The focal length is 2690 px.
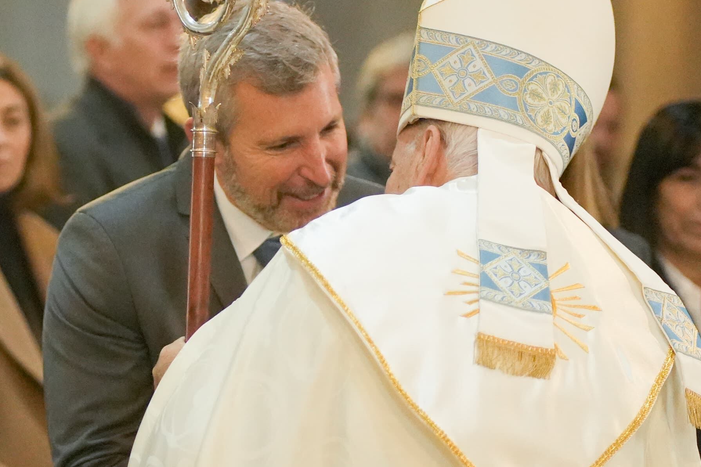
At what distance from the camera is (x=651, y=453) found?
13.8 ft

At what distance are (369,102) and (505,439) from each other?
555 centimetres

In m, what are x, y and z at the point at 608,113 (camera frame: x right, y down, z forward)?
(0.94, -0.44, 9.77)

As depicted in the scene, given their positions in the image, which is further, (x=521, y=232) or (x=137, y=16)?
(x=137, y=16)

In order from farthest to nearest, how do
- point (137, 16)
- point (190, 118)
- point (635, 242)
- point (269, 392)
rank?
point (137, 16) → point (635, 242) → point (190, 118) → point (269, 392)

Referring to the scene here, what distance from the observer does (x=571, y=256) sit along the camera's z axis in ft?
13.8

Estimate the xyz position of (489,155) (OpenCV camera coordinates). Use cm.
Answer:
(21, -12, 416)

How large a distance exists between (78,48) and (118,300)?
4.16 meters

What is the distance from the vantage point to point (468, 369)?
3876 mm

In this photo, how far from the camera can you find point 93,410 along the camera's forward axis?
4958 mm

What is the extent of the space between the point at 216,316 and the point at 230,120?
3.31ft

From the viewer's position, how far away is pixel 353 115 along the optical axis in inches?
444

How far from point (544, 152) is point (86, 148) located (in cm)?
453

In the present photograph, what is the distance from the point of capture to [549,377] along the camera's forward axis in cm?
393

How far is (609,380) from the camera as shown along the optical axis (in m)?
4.02

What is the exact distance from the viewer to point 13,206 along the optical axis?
8.01 m

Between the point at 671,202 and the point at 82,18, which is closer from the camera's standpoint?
the point at 671,202

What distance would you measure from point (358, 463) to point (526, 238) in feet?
1.43

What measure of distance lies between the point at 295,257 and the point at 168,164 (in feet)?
16.0

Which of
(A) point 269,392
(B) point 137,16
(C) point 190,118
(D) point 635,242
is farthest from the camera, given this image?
(B) point 137,16

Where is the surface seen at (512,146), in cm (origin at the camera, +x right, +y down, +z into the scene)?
(25, -14, 421)

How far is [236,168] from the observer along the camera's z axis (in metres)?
5.26

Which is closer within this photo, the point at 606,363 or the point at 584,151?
the point at 606,363
